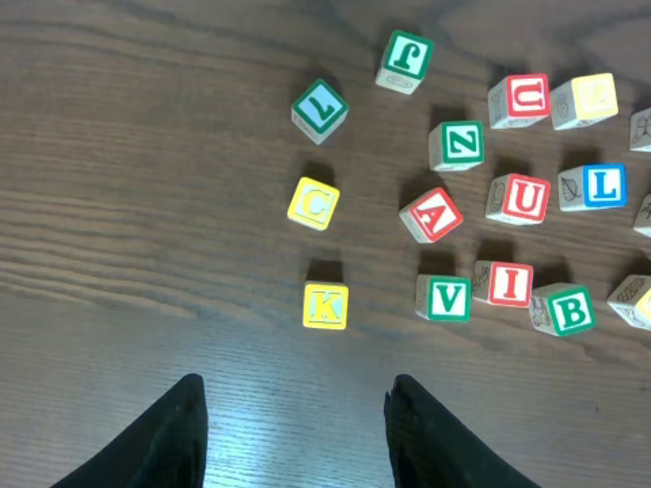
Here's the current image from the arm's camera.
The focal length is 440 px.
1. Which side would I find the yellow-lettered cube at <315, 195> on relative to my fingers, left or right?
right
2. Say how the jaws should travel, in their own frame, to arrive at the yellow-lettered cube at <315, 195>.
1.6 cm right; 3.3 cm down; 22.1 cm forward
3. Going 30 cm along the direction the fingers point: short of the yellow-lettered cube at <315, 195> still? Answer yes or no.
no
